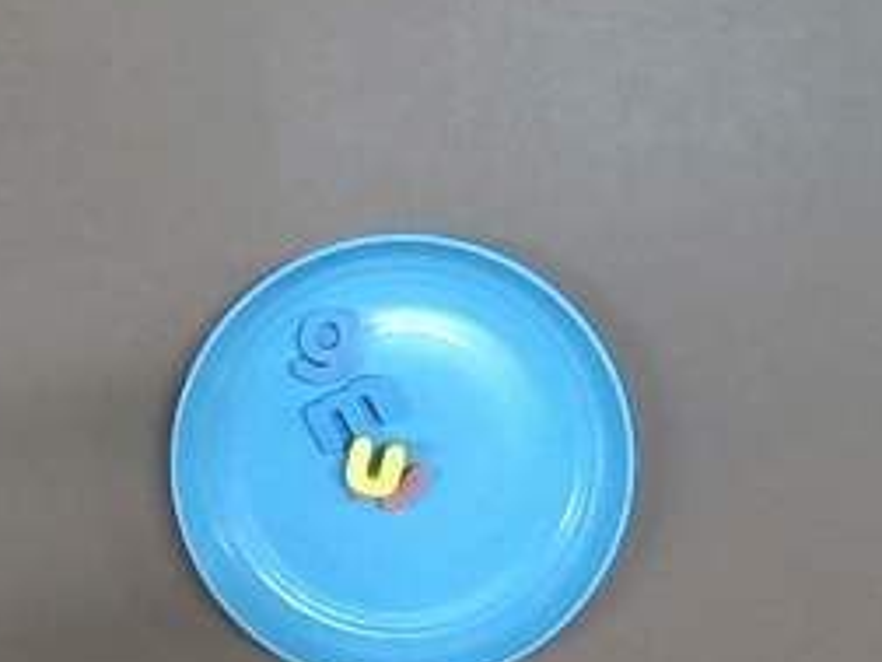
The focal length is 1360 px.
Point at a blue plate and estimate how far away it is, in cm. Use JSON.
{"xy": [418, 345], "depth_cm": 58.8}
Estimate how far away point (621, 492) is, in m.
0.583
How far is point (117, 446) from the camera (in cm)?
59.9
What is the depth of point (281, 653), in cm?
58.9
